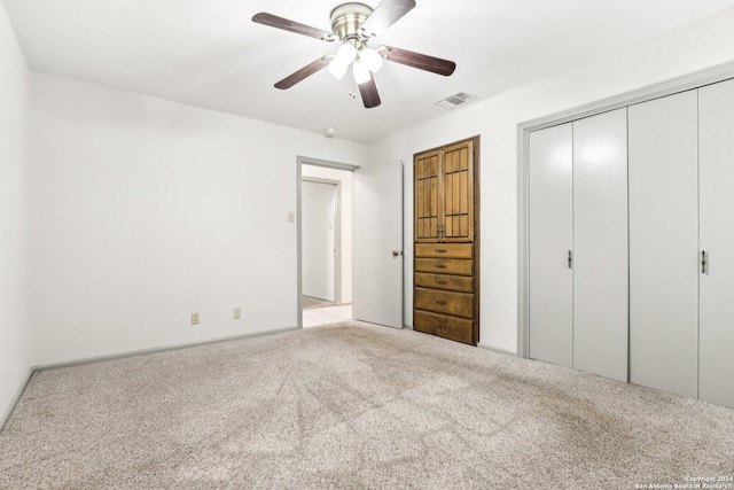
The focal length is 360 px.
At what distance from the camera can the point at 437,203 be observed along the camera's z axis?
4066mm

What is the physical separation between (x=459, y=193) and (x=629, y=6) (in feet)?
6.45

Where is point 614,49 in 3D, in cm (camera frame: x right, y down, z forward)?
(183, -144, 268)

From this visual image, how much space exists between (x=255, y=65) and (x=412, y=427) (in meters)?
2.84

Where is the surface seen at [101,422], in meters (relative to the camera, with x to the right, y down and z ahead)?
(-1.52, 1.02, 2.07)

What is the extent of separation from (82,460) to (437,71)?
2829 mm

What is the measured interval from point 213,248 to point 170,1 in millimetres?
2290

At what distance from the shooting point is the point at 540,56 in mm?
2781

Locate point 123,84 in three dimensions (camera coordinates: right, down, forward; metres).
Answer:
(-2.16, -1.42, 3.21)

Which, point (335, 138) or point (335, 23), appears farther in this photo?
point (335, 138)

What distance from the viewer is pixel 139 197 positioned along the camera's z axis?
3389 millimetres

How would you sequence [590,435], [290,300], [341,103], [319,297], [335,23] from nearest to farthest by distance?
[590,435], [335,23], [341,103], [290,300], [319,297]

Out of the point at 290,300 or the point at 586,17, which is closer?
the point at 586,17

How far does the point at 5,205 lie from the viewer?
2.14 m

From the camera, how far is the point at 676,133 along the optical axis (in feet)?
7.97

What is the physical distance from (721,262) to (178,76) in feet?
13.8

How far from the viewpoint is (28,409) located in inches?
88.6

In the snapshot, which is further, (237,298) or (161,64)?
(237,298)

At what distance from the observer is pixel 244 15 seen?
7.41 ft

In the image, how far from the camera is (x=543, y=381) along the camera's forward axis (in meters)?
2.70

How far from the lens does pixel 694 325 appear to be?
7.75 feet

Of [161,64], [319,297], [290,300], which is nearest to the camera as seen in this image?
[161,64]

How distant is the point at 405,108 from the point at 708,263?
2.80 m
